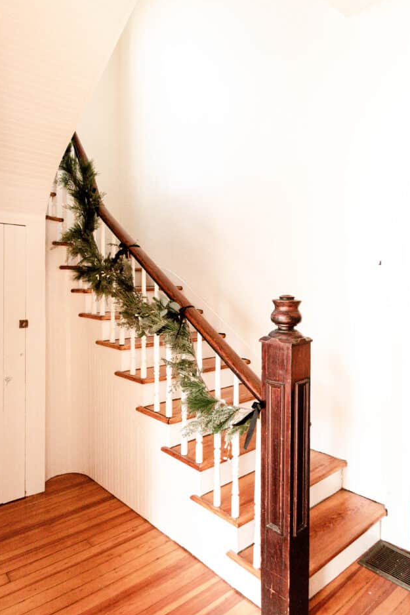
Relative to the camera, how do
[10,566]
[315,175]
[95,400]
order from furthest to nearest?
[95,400]
[315,175]
[10,566]

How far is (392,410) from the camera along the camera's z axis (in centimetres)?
208

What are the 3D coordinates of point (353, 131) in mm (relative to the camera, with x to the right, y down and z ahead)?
(832, -990, 2234)

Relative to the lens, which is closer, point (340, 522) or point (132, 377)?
point (340, 522)

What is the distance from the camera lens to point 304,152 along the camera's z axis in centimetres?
250

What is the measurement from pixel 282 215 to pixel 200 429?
1.55 meters

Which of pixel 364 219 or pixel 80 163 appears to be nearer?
pixel 364 219

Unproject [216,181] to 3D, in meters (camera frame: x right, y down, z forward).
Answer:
(0.09, -0.99, 3.13)

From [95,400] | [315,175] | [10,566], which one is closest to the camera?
[10,566]

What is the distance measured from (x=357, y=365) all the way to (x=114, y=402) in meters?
1.55

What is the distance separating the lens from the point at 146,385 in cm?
242

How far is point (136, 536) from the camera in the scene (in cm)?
226

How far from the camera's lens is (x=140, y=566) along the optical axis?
201 cm

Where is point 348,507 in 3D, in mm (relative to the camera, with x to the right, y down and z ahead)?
(777, 1084, 2194)

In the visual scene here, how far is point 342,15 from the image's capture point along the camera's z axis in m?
2.23

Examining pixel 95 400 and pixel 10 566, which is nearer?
pixel 10 566

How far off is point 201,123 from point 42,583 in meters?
3.19

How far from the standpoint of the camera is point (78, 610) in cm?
175

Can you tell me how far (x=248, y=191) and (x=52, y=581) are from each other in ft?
8.38

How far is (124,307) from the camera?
2.23 metres

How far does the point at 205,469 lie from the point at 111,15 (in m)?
2.15

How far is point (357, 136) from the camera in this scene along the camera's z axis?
7.28 feet

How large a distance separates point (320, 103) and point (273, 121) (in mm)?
362
